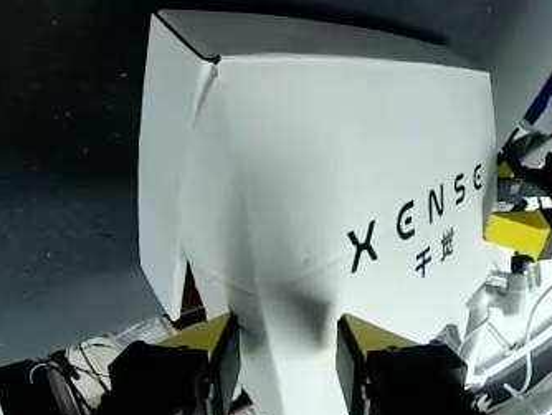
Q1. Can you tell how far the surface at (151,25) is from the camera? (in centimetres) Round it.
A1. roughly 10 centimetres

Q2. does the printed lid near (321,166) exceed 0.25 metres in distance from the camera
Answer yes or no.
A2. no

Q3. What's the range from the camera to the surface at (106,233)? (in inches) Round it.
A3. roughly 6 inches

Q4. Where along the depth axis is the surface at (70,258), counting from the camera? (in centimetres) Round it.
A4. roughly 15 centimetres

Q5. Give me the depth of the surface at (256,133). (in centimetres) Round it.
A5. roughly 9 centimetres

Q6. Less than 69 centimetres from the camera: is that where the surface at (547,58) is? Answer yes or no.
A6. yes

